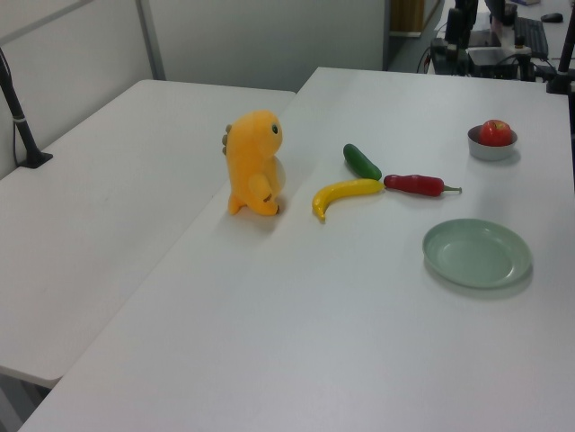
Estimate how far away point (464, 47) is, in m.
1.158
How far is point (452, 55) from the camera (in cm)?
108.1
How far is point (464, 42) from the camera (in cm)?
115.2
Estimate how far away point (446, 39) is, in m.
1.052
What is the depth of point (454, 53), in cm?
107.6
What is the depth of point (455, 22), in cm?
104.1
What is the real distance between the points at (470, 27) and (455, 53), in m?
0.099
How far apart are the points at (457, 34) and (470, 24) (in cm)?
10.9
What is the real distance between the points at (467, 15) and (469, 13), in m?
0.006
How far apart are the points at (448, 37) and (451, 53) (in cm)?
3.8
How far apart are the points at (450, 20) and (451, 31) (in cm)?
3.5
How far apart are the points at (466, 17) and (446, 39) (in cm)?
6.1
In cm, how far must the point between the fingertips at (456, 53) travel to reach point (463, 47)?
4.3
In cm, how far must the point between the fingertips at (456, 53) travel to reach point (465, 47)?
4.4
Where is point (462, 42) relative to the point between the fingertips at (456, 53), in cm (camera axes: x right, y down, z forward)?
1.9, -3.0, 2.6
